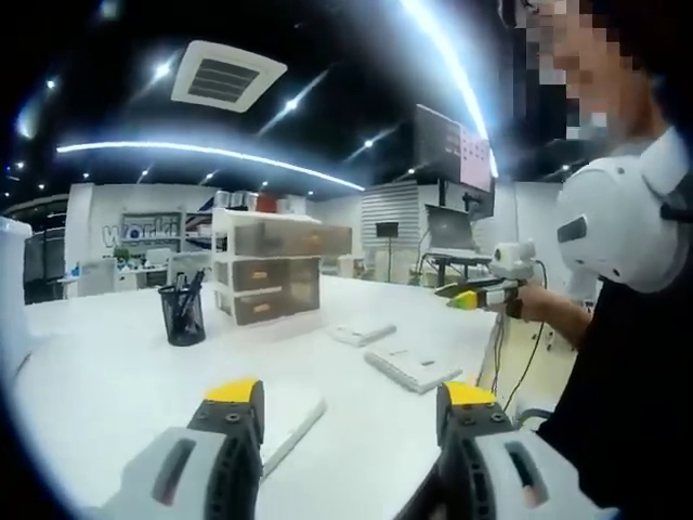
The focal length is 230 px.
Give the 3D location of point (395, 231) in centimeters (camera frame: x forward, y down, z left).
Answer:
(518.8, -103.1, -104.0)

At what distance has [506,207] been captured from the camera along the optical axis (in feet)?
11.967

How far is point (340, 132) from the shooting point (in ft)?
10.104

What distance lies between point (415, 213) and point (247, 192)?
4.038 metres

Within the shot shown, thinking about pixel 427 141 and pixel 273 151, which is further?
pixel 273 151

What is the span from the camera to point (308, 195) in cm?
599.0

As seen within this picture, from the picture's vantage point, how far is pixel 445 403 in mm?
88

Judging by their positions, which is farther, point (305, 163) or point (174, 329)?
point (305, 163)

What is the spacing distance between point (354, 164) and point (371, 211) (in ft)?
4.722

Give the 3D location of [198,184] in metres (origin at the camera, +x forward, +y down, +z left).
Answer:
(4.232, -2.160, 3.624)

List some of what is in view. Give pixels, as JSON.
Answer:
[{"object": "black mesh pen cup", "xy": [182, 312]}, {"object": "white desk", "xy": [130, 368]}, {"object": "person", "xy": [633, 358]}]

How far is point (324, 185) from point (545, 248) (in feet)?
17.220

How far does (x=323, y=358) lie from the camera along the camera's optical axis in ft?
1.059

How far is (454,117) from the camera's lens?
2342mm

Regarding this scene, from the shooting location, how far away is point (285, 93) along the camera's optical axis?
1.984 m

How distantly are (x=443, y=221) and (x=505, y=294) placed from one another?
804 millimetres

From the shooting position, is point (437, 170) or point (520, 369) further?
point (520, 369)

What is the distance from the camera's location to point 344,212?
5838mm
